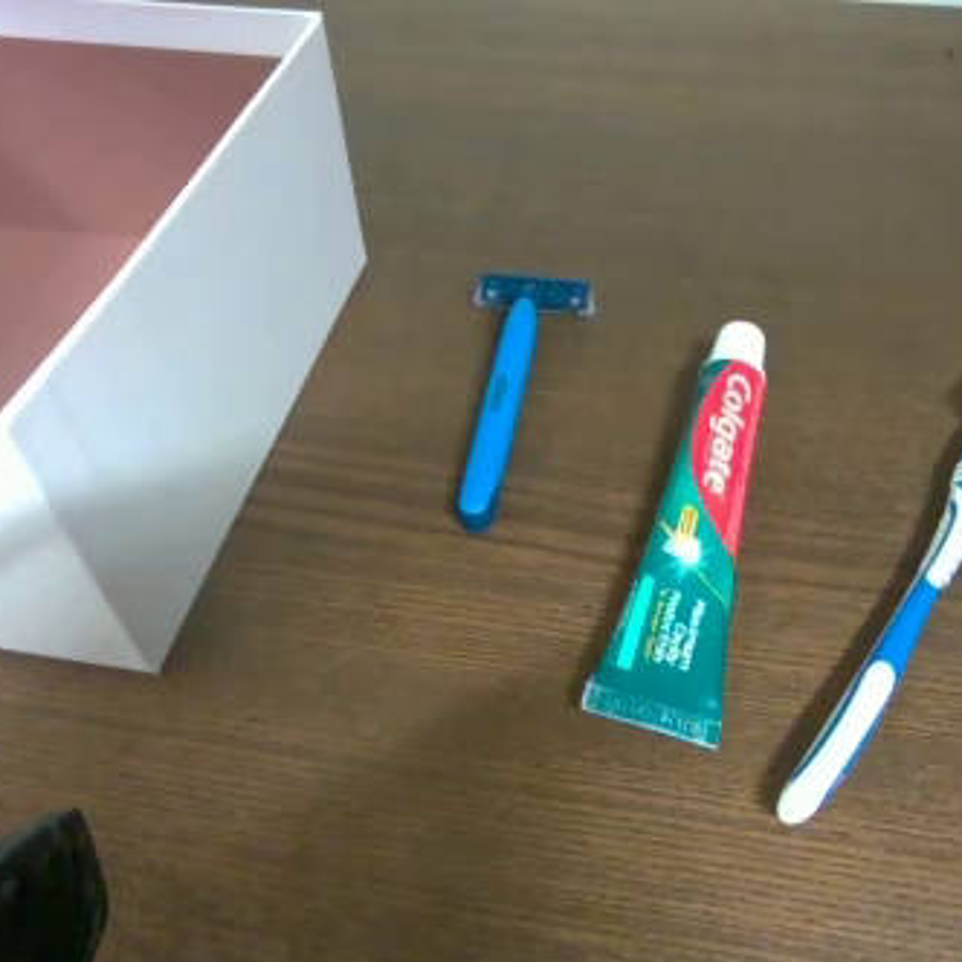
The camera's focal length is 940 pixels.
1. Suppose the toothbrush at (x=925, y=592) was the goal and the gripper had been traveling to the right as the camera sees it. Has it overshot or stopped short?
stopped short
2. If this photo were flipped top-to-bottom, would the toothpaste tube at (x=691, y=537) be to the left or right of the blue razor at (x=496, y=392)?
right
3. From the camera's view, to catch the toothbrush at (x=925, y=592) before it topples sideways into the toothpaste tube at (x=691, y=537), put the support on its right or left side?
left
